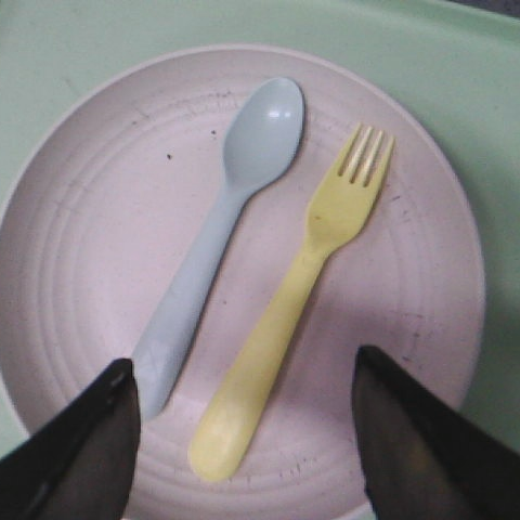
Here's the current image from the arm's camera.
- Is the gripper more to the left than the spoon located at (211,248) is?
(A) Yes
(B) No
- B
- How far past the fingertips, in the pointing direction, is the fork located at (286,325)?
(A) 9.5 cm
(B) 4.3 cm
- A
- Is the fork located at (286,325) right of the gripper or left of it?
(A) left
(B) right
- B
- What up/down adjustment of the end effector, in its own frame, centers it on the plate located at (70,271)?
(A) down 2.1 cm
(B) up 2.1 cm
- A
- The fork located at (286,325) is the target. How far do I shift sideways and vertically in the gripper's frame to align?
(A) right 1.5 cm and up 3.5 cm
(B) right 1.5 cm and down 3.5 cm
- B
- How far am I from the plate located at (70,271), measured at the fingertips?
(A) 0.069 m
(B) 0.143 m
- B
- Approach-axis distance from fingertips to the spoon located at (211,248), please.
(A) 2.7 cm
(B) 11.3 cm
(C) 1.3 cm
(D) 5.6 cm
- B
